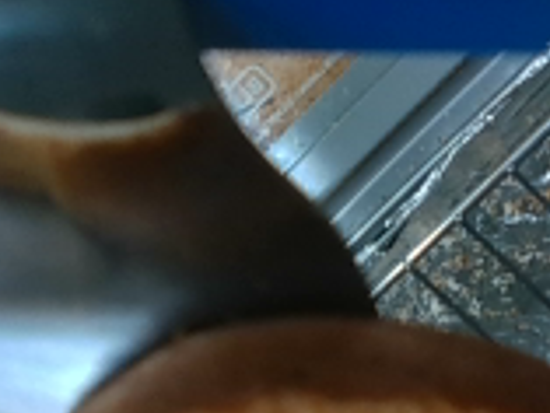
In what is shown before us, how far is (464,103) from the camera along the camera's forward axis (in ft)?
1.028

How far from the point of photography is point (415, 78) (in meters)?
0.322

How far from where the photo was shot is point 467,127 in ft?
1.029

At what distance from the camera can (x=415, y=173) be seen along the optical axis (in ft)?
1.043

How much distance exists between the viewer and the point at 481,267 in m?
0.346

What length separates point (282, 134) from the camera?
1.085ft
